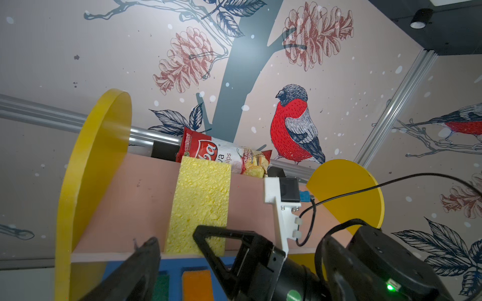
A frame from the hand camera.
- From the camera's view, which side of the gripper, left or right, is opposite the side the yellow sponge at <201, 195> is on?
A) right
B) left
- A
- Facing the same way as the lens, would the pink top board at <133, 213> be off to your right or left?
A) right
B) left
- B
